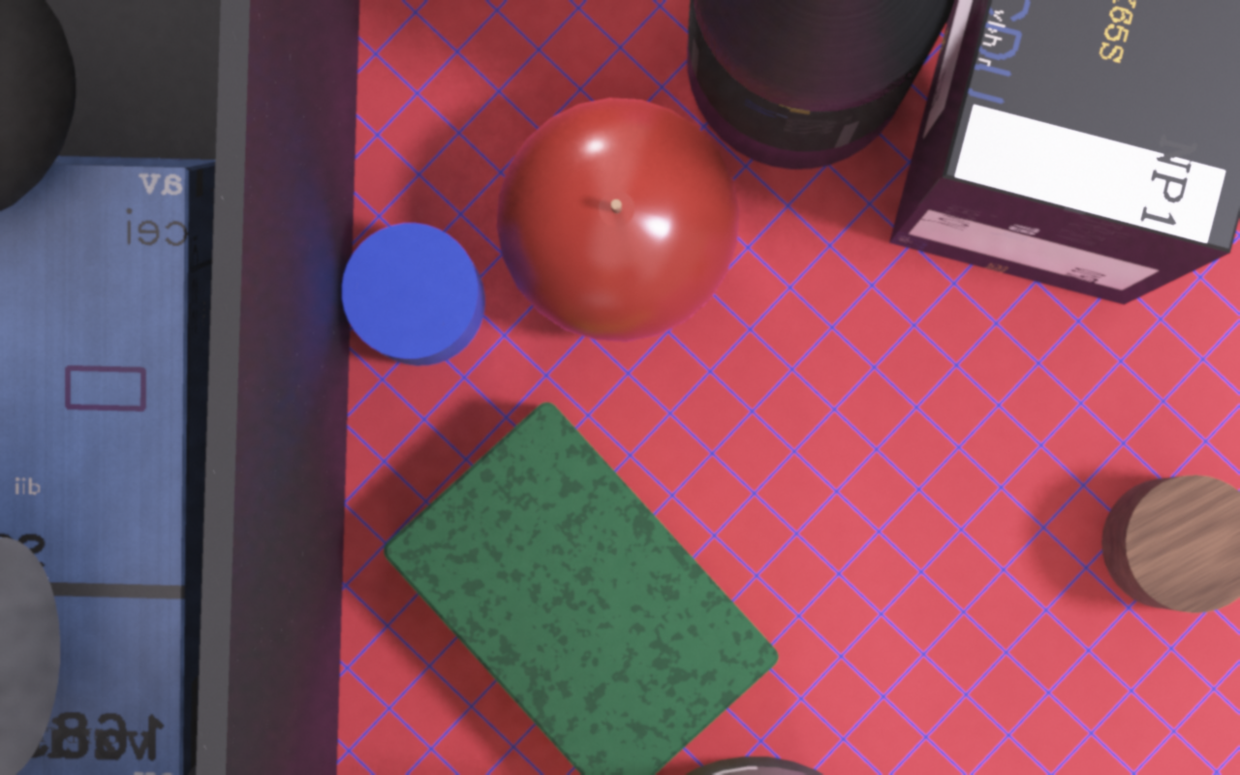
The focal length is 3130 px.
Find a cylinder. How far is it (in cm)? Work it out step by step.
Position in the image: (414, 294)
Edge pixels: (358, 249), (471, 340)
Apparent span = sqrt((471 - 358)^2 + (340 - 249)^2) = 145 px
Real span ≈ 3.8 cm
Depth = focal length * real span / apparent span = 3130 * 3.8 / 145 = 82.0 cm
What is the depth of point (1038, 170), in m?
0.681
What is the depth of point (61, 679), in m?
0.765
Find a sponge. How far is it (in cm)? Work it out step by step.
Position in the image: (580, 601)
Edge pixels: (463, 474), (698, 733)
Apparent span = sqrt((698 - 463)^2 + (733 - 474)^2) = 350 px
Real span ≈ 9.0 cm
Depth = focal length * real span / apparent span = 3130 * 9.0 / 350 = 80.5 cm
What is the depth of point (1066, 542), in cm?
83.3
